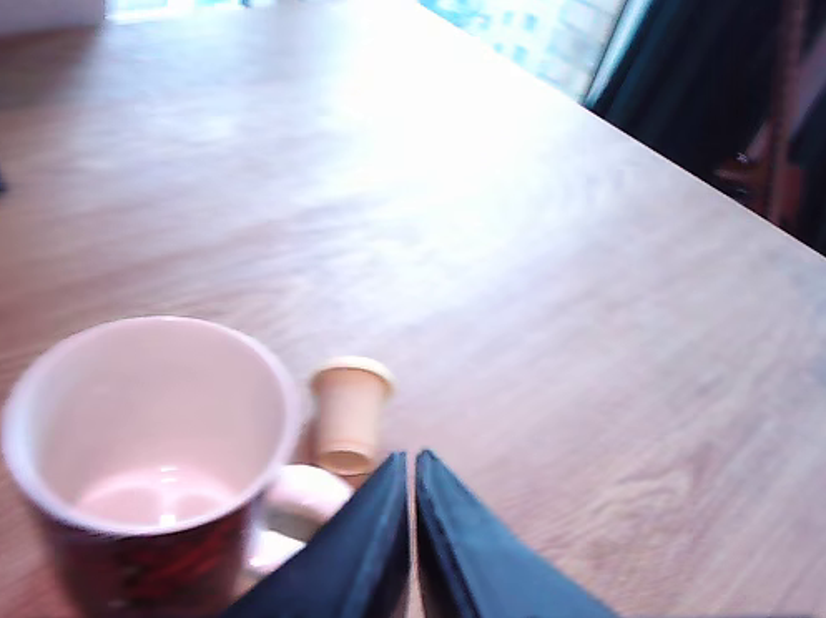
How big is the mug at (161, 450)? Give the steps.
Actual size ~ 9.5 cm
Edges: (97, 326), (233, 587)
Apparent size = sqrt((233 - 97)**2 + (587 - 326)**2) = 294 px
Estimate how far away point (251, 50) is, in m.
0.608
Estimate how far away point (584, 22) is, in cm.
226.6
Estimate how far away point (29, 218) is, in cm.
40.3
